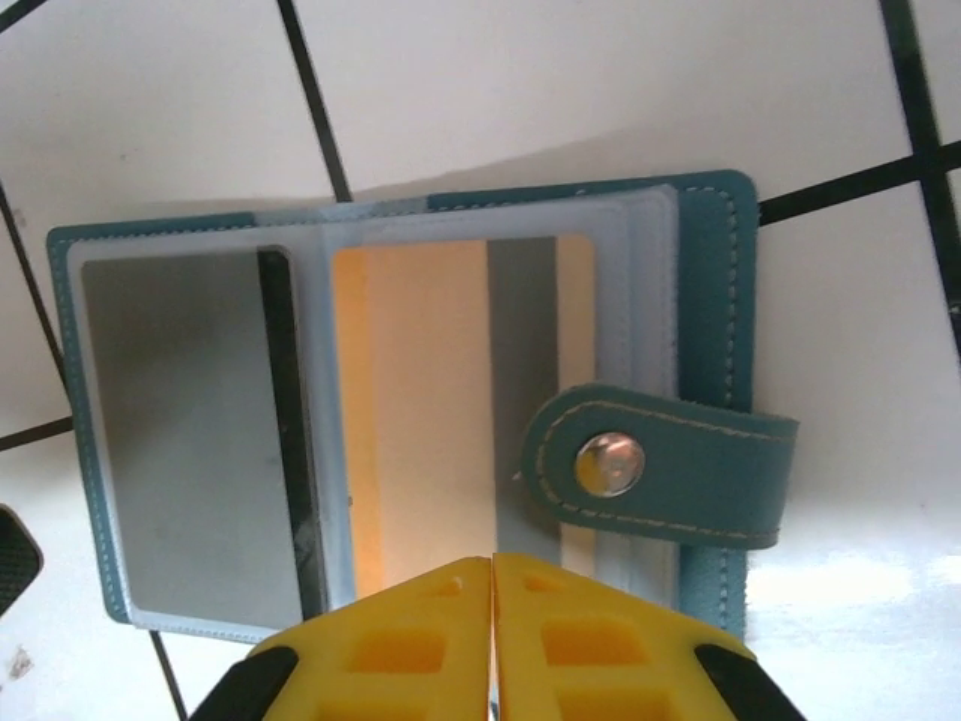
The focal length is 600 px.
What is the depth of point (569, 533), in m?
0.108
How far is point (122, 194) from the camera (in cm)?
14.3
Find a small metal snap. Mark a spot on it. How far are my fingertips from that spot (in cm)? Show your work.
Where the fingertips would meet: pixel (493, 585), depth ≈ 9.3 cm
Small metal snap: pixel (608, 466), depth ≈ 9.8 cm
Ahead = object depth - fingertip depth = 9.8 - 9.3 = 0.5 cm
Right of the fingertips ≈ 1.9 cm
Down from the fingertips ≈ -1.8 cm
Distance = sqrt(ahead^2 + right^2 + down^2) = sqrt(0.5^2 + 1.9^2 + (-1.8)^2) = 2.7 cm
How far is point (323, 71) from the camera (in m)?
0.120
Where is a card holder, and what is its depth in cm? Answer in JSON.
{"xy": [212, 549], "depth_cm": 14.0}
